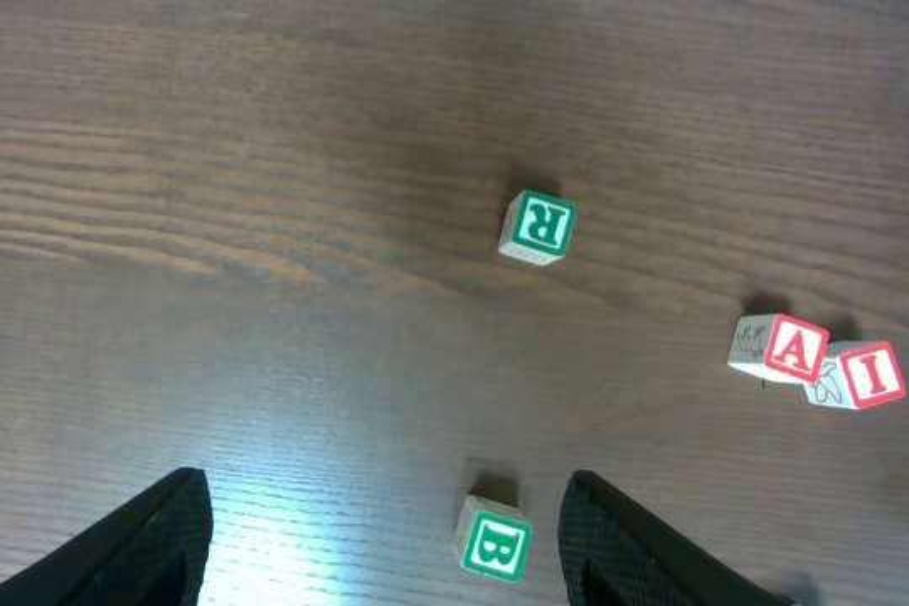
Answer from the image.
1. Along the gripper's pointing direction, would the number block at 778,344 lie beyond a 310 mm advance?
no
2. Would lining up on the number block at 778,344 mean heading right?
yes
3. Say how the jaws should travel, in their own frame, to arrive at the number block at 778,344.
right by 209 mm, down by 72 mm, forward by 175 mm
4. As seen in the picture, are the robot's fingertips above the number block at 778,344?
no
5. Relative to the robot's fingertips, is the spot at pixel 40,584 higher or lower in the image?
lower
